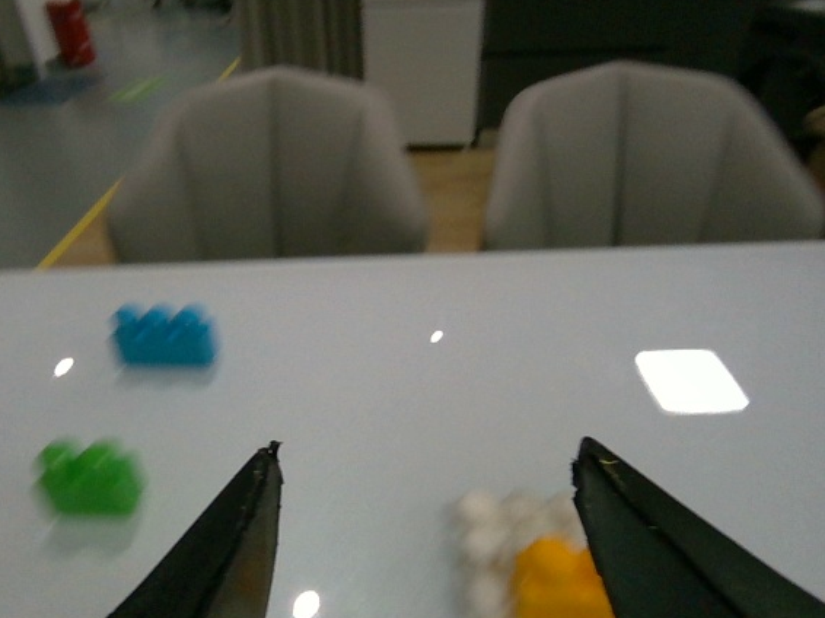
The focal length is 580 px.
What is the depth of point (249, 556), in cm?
8.2
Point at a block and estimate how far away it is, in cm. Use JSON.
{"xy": [159, 335], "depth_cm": 57.0}
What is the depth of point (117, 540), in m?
0.433
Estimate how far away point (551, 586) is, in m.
0.333
